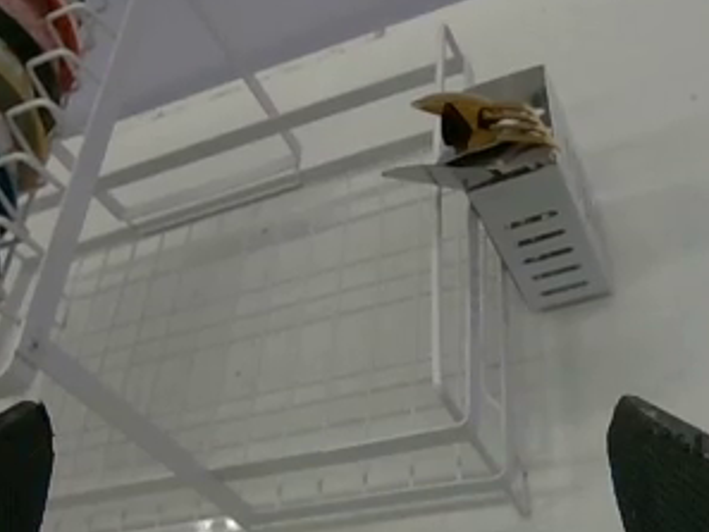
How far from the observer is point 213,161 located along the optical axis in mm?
808

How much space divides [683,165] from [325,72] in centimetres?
34.5

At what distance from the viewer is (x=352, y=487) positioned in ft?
1.789

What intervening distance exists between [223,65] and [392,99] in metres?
0.213

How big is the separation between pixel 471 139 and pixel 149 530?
34.0 centimetres

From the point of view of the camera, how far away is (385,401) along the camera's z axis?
0.574m

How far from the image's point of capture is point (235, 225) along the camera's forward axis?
0.743m

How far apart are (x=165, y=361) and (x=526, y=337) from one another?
0.270 meters

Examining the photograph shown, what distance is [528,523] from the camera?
0.486 metres

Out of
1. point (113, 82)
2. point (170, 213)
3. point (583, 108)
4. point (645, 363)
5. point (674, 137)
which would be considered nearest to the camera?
point (113, 82)

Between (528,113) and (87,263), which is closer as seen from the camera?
(528,113)

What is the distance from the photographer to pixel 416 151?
702mm

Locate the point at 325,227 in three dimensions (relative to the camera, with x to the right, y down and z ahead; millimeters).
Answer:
(-21, -28, 695)

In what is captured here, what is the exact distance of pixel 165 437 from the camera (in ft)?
1.395

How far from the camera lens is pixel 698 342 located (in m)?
0.508

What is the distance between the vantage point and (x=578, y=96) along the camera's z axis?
2.187 feet

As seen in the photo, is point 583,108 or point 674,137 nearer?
point 674,137

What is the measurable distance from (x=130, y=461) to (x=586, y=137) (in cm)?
37.9

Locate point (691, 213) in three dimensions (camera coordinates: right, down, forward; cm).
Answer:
(20.0, -3.1, 56.2)

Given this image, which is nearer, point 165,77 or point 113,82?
point 113,82

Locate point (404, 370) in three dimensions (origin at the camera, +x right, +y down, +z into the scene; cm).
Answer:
(3.1, 6.5, 58.2)

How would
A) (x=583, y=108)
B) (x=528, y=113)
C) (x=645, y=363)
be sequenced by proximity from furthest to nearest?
(x=583, y=108) → (x=645, y=363) → (x=528, y=113)

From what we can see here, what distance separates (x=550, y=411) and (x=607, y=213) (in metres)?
0.142
